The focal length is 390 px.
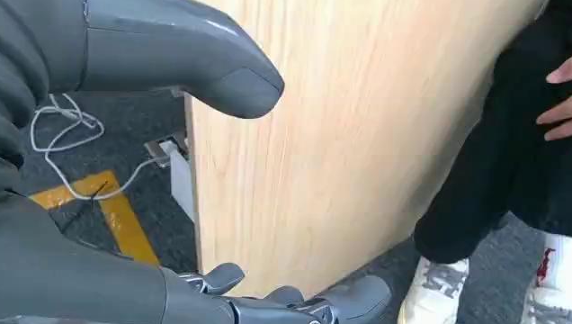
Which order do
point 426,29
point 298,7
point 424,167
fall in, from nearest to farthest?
point 298,7
point 426,29
point 424,167

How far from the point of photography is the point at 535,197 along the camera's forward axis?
0.598 m

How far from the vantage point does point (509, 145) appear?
2.062 ft

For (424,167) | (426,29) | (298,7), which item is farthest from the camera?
(424,167)

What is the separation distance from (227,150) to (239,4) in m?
0.146

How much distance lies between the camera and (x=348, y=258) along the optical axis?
842 millimetres

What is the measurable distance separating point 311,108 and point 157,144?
2.636 feet

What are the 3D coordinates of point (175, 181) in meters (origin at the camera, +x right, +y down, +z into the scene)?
(-0.275, 0.049, 0.971)

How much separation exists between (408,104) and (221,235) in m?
0.320

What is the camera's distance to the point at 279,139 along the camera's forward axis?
17.18 inches

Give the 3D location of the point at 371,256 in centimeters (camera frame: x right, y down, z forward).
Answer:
(21.2, 23.5, 94.9)

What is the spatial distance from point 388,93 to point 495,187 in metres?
0.316

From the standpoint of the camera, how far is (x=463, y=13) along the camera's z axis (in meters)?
0.500

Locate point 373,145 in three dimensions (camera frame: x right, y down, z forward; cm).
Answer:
(13.0, -2.4, 57.8)

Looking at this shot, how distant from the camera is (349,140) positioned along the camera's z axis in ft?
1.734

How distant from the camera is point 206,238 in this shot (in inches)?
18.32

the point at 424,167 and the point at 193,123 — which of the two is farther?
the point at 424,167

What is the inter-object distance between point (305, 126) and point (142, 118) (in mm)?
884

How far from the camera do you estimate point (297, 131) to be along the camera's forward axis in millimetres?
448

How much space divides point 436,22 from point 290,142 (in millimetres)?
231

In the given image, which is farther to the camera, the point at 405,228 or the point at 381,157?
the point at 405,228

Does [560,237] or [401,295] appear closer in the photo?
[560,237]

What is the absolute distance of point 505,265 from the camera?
1058 mm
